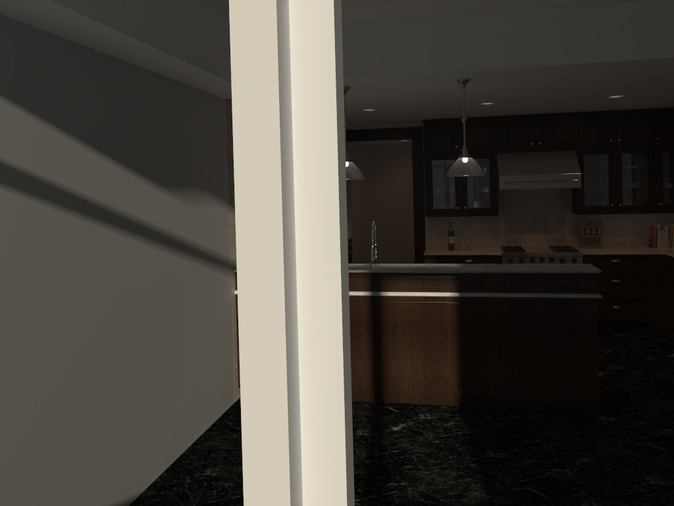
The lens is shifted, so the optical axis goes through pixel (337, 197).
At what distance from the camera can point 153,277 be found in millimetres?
3558

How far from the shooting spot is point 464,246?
7.70m

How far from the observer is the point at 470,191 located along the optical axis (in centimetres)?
739

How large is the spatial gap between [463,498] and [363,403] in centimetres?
154

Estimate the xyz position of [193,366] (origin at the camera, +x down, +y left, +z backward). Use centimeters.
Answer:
(118, 100, -406)

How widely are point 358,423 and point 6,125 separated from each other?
311 cm

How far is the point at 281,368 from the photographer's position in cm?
75

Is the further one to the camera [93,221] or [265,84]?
[93,221]

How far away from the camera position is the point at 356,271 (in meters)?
4.62

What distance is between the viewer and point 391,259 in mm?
11449

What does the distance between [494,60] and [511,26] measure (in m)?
0.27

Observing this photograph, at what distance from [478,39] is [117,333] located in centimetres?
318

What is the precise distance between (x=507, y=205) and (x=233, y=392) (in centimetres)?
443

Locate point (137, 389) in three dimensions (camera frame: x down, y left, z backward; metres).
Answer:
(1.10, 1.15, -3.35)

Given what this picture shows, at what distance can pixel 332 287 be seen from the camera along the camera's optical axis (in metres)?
0.80

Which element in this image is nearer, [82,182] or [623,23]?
[82,182]

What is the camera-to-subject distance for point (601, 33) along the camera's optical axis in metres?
4.17

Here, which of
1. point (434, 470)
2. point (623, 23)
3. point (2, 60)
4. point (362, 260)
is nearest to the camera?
point (2, 60)

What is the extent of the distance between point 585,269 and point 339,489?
3.94 metres

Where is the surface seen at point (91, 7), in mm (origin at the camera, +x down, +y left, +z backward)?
(-821, 1058, -2509)

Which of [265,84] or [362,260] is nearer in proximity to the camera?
[265,84]

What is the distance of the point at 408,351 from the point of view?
4.58 metres

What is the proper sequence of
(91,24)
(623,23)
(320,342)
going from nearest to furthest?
(320,342), (91,24), (623,23)
